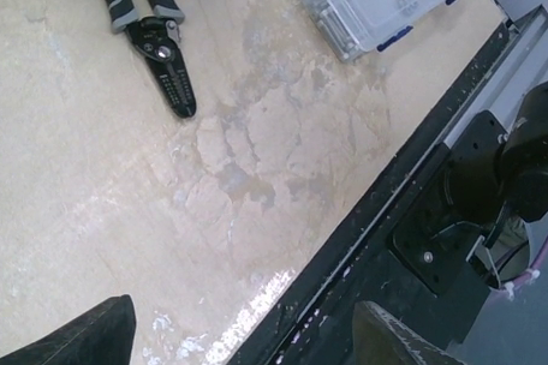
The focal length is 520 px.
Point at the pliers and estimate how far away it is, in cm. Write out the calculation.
Pixel: (154, 35)
Opposite edges: (115, 32), (177, 4)
Apparent size = sqrt((177 - 115)^2 + (32 - 4)^2) = 68 px
Physical size ≈ 5.1 cm
Distance from the camera = focal length * physical size / apparent size = 520 * 5.1 / 68 = 39.0 cm
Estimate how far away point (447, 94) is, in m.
0.516
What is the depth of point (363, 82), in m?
0.468
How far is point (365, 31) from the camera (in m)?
0.426
